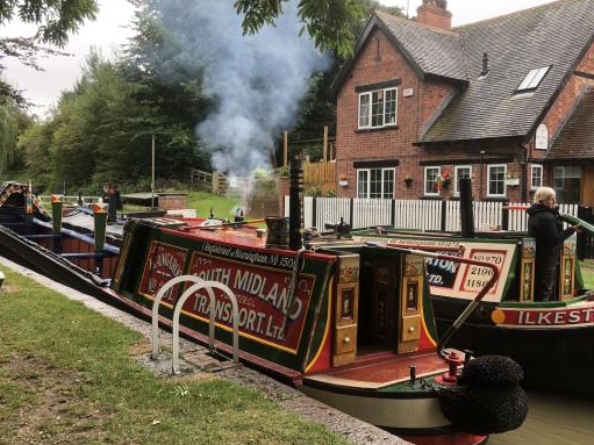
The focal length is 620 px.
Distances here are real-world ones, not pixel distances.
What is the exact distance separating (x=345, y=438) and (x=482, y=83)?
18.9 m

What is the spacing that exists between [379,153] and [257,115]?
14.3 meters

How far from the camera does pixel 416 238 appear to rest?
26.6ft

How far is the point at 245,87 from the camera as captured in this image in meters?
34.8

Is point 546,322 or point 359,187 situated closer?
point 546,322

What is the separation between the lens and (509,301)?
6.82m

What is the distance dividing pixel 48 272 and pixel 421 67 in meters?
13.9

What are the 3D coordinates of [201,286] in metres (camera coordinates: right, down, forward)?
(-0.75, 0.50, 4.87)

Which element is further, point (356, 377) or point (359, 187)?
point (359, 187)

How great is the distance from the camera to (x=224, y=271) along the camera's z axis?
6.17m

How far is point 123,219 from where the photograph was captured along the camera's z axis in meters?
14.3

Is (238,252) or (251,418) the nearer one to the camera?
(251,418)

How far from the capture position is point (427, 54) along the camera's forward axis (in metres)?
21.2

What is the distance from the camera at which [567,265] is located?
7.33 meters

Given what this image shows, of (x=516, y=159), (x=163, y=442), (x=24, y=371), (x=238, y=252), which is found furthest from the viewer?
(x=516, y=159)

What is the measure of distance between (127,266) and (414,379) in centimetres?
463

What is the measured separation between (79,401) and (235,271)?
2.11 meters

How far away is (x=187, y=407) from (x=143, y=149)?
36.7m

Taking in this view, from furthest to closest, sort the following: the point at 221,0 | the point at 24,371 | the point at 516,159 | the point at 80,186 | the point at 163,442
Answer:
the point at 80,186, the point at 221,0, the point at 516,159, the point at 24,371, the point at 163,442

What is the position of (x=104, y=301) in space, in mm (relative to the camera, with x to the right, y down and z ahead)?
(-2542, 1043, 8252)

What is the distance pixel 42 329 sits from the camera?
600 cm

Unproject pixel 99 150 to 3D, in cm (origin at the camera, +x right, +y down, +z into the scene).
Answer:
(-1313, -480, 4170)

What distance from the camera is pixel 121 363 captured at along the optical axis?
4944mm
